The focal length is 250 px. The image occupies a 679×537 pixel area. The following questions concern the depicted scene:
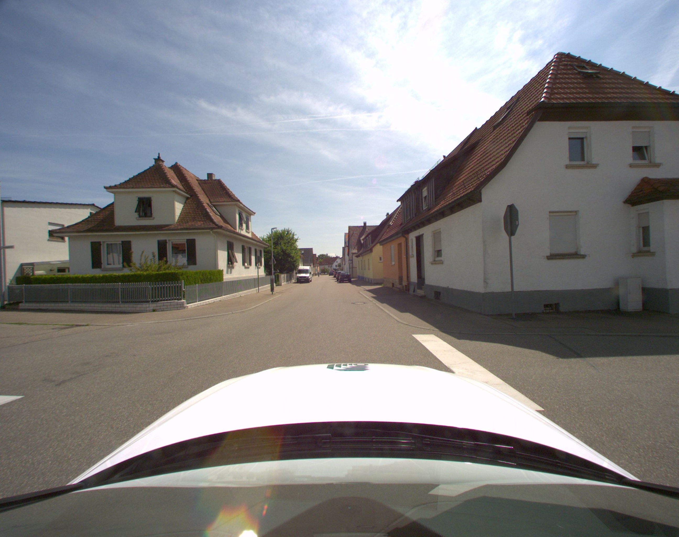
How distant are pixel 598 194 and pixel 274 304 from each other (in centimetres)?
1303

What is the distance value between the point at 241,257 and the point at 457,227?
17043 millimetres

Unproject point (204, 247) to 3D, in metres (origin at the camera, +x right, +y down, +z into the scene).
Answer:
(-8.96, -1.26, 16.34)

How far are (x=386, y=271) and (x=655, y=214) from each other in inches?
584

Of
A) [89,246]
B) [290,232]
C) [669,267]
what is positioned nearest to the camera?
[669,267]

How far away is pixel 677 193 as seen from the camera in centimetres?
712

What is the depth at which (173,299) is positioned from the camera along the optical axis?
36.5 feet

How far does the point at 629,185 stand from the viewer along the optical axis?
8137 millimetres

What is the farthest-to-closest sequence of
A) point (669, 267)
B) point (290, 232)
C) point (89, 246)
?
point (290, 232) > point (89, 246) > point (669, 267)

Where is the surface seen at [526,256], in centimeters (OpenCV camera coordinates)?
(567, -34, 792)

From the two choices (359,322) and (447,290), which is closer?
(359,322)

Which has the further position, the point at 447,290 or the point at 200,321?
the point at 447,290

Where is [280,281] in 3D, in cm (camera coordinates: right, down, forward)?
(-801, 182, 3185)

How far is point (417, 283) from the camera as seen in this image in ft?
45.3

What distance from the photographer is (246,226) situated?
74.3 feet

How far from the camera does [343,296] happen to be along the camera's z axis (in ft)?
50.0

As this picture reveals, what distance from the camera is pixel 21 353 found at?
17.1 feet

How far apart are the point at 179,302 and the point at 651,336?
14.8 meters

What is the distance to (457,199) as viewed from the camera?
841 centimetres

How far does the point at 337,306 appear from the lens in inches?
425

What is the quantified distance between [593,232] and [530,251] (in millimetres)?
2172

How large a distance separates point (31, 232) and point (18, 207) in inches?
65.6

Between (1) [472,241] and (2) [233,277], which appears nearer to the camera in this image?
(1) [472,241]
